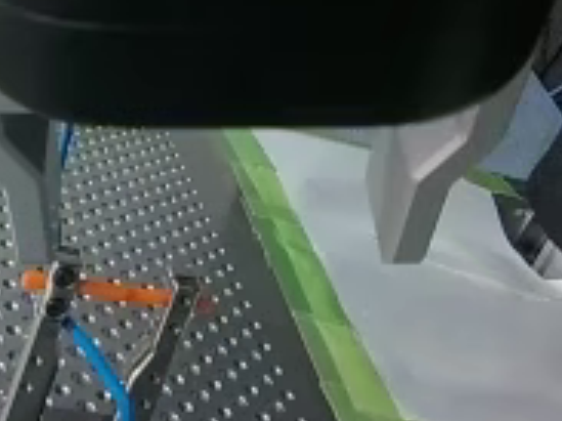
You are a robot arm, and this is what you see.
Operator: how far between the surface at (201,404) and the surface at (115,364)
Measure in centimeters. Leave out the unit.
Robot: 4.5
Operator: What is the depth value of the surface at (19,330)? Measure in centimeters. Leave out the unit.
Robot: 43.3
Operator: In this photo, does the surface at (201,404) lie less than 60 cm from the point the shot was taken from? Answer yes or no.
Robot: Yes
